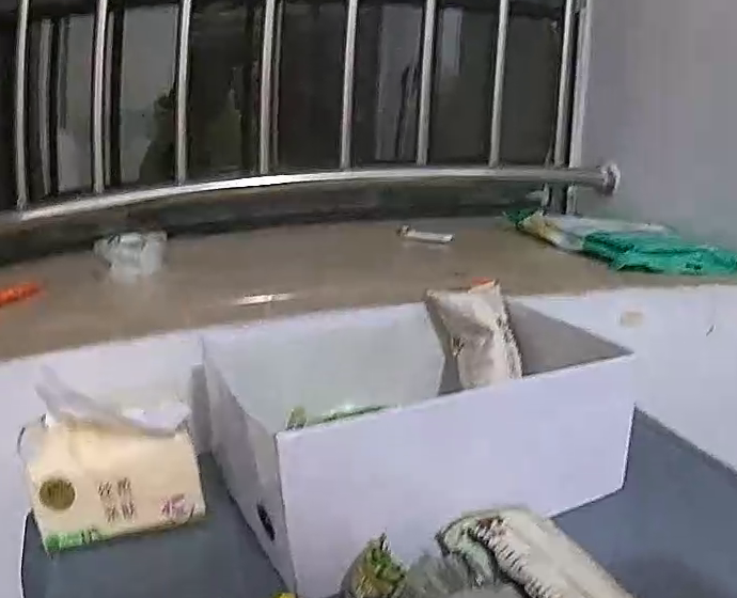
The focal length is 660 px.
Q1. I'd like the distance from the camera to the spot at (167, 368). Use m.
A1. 0.562 metres

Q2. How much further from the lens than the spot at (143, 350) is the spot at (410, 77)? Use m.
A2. 0.498 metres

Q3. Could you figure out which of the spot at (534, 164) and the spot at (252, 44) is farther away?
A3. the spot at (534, 164)

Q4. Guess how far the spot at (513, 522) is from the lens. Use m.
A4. 0.393 metres

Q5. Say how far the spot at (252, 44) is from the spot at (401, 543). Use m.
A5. 0.825 metres

